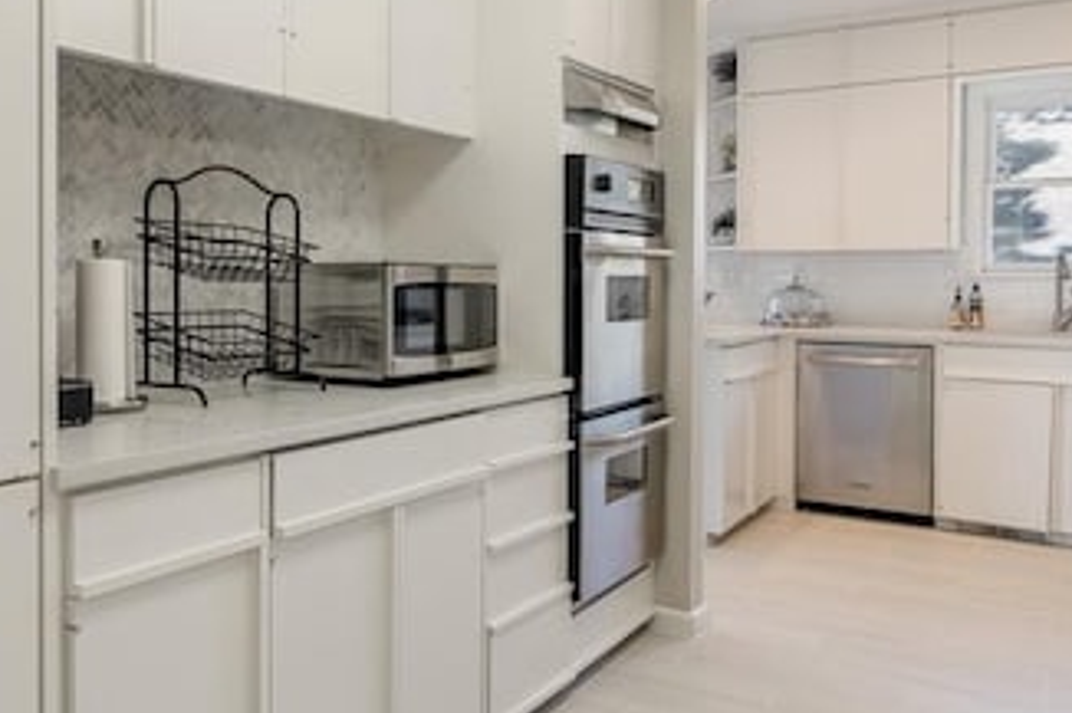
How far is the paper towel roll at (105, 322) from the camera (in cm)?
195.1
